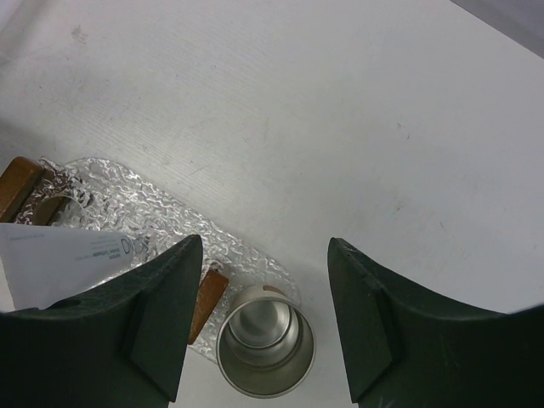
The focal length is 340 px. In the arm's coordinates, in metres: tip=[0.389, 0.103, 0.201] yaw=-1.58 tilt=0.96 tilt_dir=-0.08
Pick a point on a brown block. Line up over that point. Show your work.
Brown block: pixel (214, 284)
Going straight down, the gripper lands at: (245, 238)
Error right in the picture: about -0.027 m
Error up in the picture: about -0.034 m
Picture right, in the arm's axes = (cos(yaw), sin(yaw)) = (cos(-1.58), sin(-1.58)) = (-0.009, -1.000)
Picture up, in the arm's axes = (-sin(yaw), cos(yaw)) = (1.000, -0.009)
Move = error right * picture right + error up * picture up = -0.027 * (-0.009, -1.000) + (-0.034) * (1.000, -0.009) = (-0.034, 0.027) m
Goal = tip + move = (0.389, 0.103) + (-0.034, 0.027) = (0.355, 0.130) m
Distance to move = sqrt((-0.034)^2 + 0.027^2) = 0.043 m
Lined up to begin with (within 0.02 m)? 0.043 >= 0.02, so no
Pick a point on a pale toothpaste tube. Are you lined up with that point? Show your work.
Pale toothpaste tube: pixel (49, 263)
Going straight down, the gripper lands at: (245, 238)
Error right in the picture: about -0.107 m
Error up in the picture: about -0.011 m
Picture right, in the arm's axes = (cos(yaw), sin(yaw)) = (cos(-1.58), sin(-1.58)) = (-0.009, -1.000)
Picture up, in the arm's axes = (-sin(yaw), cos(yaw)) = (1.000, -0.009)
Move = error right * picture right + error up * picture up = -0.107 * (-0.009, -1.000) + (-0.011) * (1.000, -0.009) = (-0.010, 0.107) m
Goal = tip + move = (0.389, 0.103) + (-0.010, 0.107) = (0.379, 0.210) m
Distance to move = sqrt((-0.010)^2 + 0.107^2) = 0.107 m
Lined up (within 0.02 m)? 0.107 >= 0.02, so no
